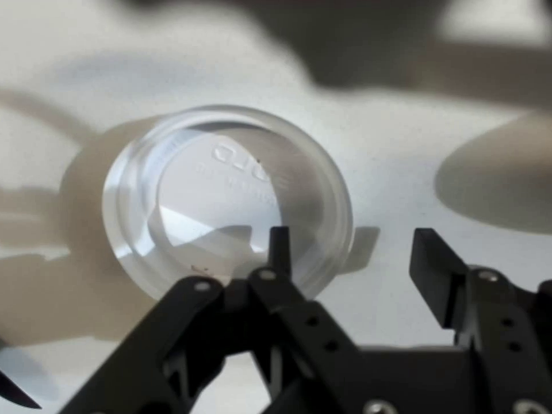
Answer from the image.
1. Q: distance between the lid at (x=223, y=189) and the spot at (x=359, y=225)?
[1] 0.108 meters
[2] 0.059 meters
[2] 0.059 meters
2. More than 0.3 meters between the camera and the lid at (x=223, y=189)?
[1] No
[2] Yes
[1] No
3. Estimate depth: the spot at (x=327, y=237).
[1] 0.319 meters
[2] 0.582 meters
[3] 1.062 meters
[4] 0.175 meters
[4] 0.175 meters
4. what is distance of the spot at (x=16, y=181) to the camera
[1] 0.171 meters
[2] 0.091 meters
[3] 0.048 meters
[1] 0.171 meters
5. Tell me which of the spot at (x=71, y=330) and the spot at (x=359, y=225) sits nearer to the lens.
[1] the spot at (x=71, y=330)
[2] the spot at (x=359, y=225)
[2] the spot at (x=359, y=225)
6. Guess how far the spot at (x=493, y=295) is from the lens.
[1] 0.115 meters
[2] 0.209 meters
[1] 0.115 meters
7. How far off is the spot at (x=405, y=106) from whoever took this picture?
[1] 0.155 meters
[2] 0.327 meters
[1] 0.155 meters
